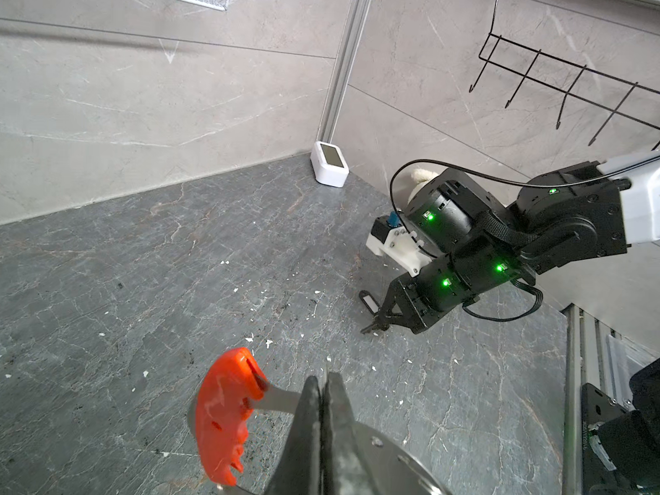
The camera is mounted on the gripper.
Query: I'm wondering how far point (520, 85) is from point (388, 92). Measure in centimeters.
Result: 28.5
Query: Work out whether point (384, 349) or point (593, 269) is the more distant one.
Result: point (593, 269)
Query: Depth estimate for point (213, 331), please. Measure in centimeters.
Result: 35.4
Query: How far from the camera would you say point (493, 144) is? Measure in centimeters.
Result: 61.3
Query: How far back is point (388, 92) relative to point (520, 85), as seen by the camera? Measure in centimeters.
Result: 15.9
